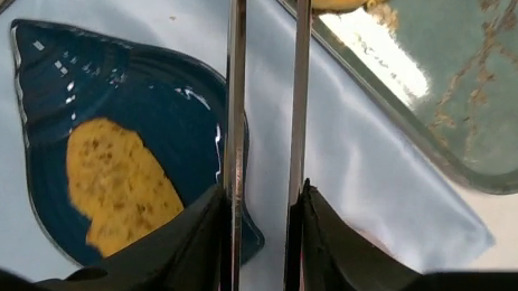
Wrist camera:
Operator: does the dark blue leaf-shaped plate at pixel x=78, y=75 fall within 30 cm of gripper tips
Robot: Yes.
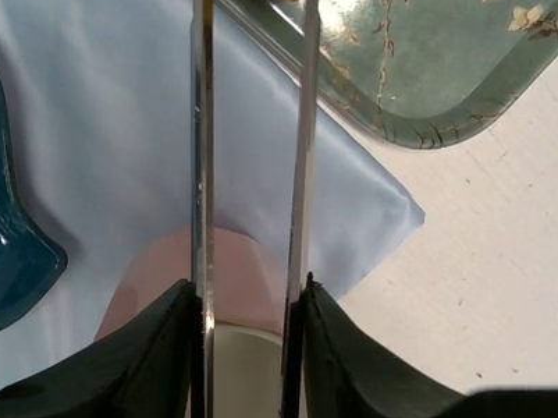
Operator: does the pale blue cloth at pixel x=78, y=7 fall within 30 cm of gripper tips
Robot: Yes.
